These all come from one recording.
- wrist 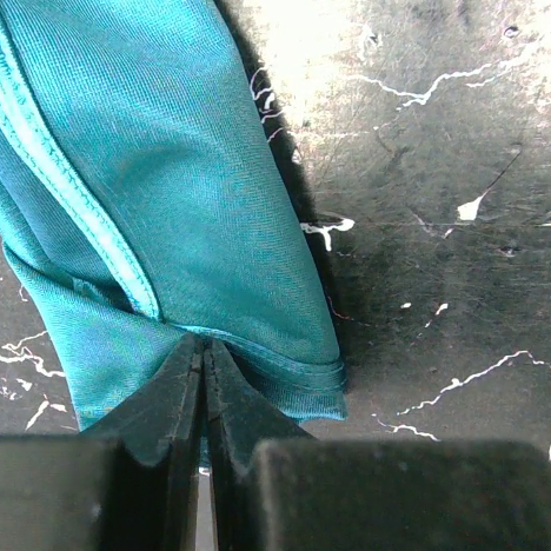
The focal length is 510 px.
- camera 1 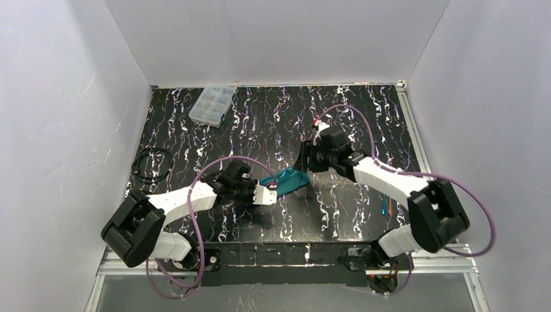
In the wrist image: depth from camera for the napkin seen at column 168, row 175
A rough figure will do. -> approx. 0.12 metres
